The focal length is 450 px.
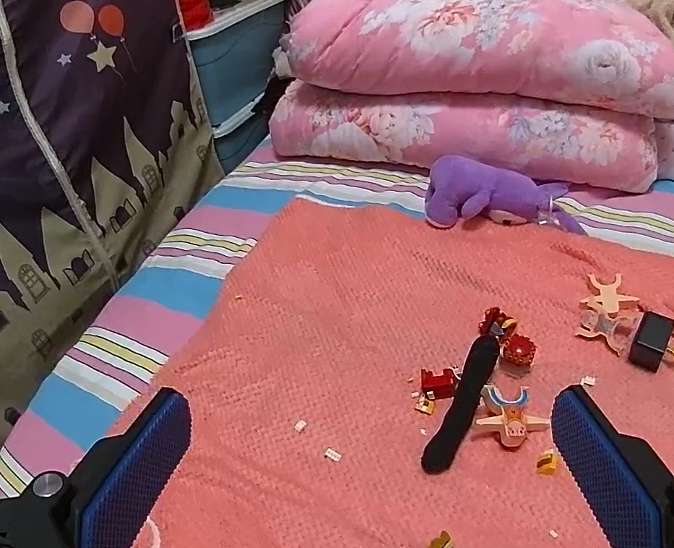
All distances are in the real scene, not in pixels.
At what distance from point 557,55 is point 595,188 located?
24.8 cm

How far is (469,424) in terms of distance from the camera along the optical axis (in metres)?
0.415

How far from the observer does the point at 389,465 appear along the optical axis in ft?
1.335

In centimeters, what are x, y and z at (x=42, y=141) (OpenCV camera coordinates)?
(-69.6, -30.2, 84.8)

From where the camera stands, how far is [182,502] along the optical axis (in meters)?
0.392

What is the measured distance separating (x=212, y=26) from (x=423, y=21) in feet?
3.176

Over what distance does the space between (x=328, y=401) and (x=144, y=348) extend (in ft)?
0.865

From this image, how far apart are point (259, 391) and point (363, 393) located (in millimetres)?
117

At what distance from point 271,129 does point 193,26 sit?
0.756 m

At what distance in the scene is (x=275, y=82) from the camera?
1539 millimetres

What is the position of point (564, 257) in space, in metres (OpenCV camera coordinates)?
(0.306, -0.023, 0.549)

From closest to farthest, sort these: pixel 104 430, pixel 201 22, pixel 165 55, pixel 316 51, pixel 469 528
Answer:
pixel 469 528 < pixel 104 430 < pixel 316 51 < pixel 165 55 < pixel 201 22

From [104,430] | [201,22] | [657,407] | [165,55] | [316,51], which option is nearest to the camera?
[657,407]

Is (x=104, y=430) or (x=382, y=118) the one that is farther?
(x=382, y=118)

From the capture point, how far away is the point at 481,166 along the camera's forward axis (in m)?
0.608

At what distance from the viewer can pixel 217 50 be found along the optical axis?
135.7cm

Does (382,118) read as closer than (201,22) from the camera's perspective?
Yes

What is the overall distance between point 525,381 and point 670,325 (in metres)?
0.180

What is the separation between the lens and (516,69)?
575mm

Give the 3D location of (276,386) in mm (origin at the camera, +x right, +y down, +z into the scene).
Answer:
(-69, 126, 490)

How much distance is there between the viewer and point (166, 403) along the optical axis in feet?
0.330

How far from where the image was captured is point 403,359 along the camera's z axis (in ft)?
1.659

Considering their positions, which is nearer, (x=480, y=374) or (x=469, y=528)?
(x=469, y=528)
